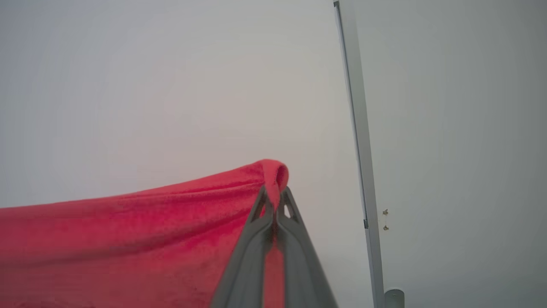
The scene depth at the point at <265, 130> is 44.3 cm.
The depth of the point at <349, 256> is 46.1 cm.
The point at <316, 93> is at a depth of 43.2 cm.
The scene depth at the point at <172, 54> is 42.5 cm.
The distance between the lens and the point at <198, 31> is 41.5 cm.
A straight line from the point at <349, 256> to the point at <198, 31> would be 56.8 cm long.
From the viewpoint of this photo, the point at <248, 113> is 43.7 cm away.
